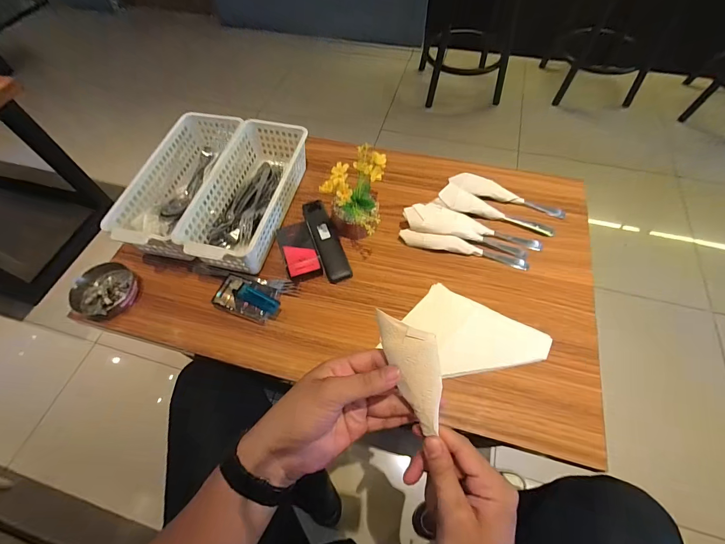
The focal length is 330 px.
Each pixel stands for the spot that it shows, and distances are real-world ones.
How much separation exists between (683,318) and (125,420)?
1.770 meters

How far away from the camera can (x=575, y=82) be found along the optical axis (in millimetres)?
1387

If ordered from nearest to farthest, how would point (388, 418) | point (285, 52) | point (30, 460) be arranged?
point (388, 418) → point (30, 460) → point (285, 52)

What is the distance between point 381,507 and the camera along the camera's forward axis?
0.778 meters

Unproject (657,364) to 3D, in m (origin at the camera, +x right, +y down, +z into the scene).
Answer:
(0.936, 0.294, 1.050)

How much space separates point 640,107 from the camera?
1.367m

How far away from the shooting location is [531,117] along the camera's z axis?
1483mm

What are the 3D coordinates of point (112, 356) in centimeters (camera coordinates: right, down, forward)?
(-77.8, 26.4, 103.4)

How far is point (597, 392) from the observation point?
43.8 centimetres

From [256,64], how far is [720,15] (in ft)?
7.323

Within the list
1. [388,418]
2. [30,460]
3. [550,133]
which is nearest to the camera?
[388,418]

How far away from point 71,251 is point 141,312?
88.0 centimetres

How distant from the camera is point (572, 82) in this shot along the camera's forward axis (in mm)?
1391

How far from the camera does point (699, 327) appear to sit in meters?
0.969

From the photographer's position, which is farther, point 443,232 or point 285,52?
point 285,52

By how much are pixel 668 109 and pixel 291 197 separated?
1629 millimetres

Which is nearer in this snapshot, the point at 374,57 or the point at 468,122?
the point at 468,122

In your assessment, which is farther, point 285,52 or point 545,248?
point 285,52

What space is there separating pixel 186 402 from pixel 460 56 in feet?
5.791

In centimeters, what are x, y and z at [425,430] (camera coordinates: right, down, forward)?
(5.7, 14.1, 29.6)

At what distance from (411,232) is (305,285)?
0.655 ft

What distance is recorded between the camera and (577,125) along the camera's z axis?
4.628 ft

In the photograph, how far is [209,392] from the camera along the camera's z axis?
52.0 centimetres
